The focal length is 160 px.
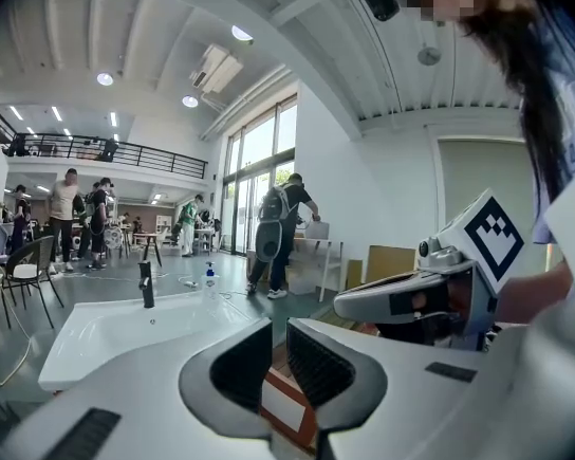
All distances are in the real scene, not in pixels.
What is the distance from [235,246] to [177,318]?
4404 millimetres

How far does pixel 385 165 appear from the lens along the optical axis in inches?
78.95

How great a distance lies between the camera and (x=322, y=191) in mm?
2630

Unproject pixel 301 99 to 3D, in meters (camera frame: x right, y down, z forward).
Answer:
(0.335, -2.842, 2.976)

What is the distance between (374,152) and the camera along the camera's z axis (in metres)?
2.096

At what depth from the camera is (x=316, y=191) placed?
2.708 m

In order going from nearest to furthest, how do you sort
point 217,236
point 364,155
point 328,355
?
point 328,355
point 364,155
point 217,236

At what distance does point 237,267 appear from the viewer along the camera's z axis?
326.5 cm

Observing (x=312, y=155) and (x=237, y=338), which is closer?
(x=237, y=338)

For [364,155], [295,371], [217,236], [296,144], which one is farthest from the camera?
[217,236]

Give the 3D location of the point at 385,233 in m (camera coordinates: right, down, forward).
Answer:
(1.329, 0.031, 1.999)

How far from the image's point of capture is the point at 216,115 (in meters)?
5.049

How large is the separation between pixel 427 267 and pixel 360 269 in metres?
2.264

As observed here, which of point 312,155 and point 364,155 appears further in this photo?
point 312,155

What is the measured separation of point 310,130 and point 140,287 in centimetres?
335.2

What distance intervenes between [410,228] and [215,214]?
17.032ft

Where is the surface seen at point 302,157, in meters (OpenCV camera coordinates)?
(0.299, -1.399, 2.930)

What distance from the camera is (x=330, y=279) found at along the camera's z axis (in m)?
2.216

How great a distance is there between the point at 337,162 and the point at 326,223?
1079mm

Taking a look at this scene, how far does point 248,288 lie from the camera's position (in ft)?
6.476

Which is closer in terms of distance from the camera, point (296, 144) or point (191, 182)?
point (296, 144)

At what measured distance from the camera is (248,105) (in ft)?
12.978

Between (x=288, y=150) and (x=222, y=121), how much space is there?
308.3cm
